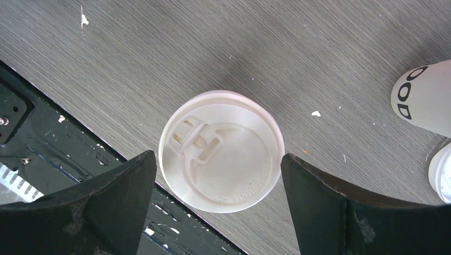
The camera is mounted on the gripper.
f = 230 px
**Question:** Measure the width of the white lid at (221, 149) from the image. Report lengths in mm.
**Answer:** approx. 84 millimeters

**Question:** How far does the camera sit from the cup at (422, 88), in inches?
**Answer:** approx. 8.2 inches

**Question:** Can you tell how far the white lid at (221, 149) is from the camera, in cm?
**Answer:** approx. 15.5 centimeters

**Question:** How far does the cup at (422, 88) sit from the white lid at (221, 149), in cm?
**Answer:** approx. 19.8 centimeters

